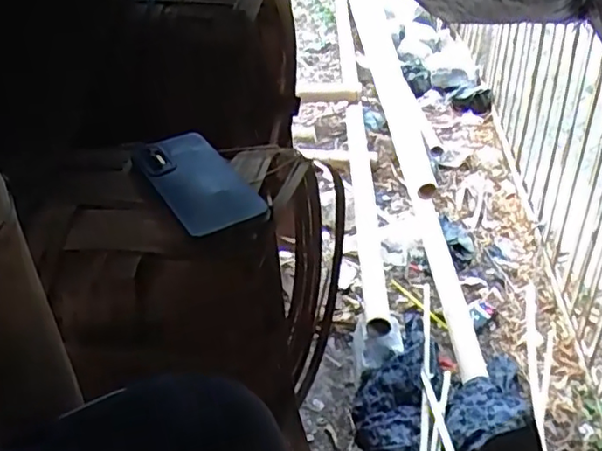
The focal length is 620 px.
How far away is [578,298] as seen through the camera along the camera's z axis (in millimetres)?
1640

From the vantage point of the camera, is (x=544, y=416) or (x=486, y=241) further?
(x=486, y=241)

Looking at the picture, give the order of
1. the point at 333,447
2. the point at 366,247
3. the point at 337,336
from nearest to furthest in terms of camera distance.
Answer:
the point at 333,447 < the point at 337,336 < the point at 366,247

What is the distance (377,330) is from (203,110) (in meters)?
0.682

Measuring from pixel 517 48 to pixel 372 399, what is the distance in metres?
1.394

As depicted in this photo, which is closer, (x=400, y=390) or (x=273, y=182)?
(x=273, y=182)

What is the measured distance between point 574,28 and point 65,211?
4.816 ft

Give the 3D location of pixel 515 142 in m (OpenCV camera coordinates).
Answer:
(0.748, -0.292, 2.169)

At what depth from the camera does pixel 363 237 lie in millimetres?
1831

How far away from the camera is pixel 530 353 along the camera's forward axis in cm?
155.3

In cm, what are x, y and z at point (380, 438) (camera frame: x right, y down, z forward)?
(16.5, 44.2, 131.1)

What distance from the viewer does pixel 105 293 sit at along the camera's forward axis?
0.509 meters

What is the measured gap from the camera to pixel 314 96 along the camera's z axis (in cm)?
234.0

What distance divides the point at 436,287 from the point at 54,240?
1331 millimetres

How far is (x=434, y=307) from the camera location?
1675mm

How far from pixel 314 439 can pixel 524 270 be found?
814 millimetres

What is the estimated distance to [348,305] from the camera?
165.3 cm

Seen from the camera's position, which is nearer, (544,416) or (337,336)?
(544,416)

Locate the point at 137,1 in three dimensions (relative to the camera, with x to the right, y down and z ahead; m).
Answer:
(-0.196, -0.269, 0.730)

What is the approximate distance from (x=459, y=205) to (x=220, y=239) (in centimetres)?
160.8

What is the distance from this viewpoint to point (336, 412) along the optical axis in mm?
1428

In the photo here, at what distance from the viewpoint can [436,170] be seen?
6.934ft

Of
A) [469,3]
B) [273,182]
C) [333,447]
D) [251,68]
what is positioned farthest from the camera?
[333,447]
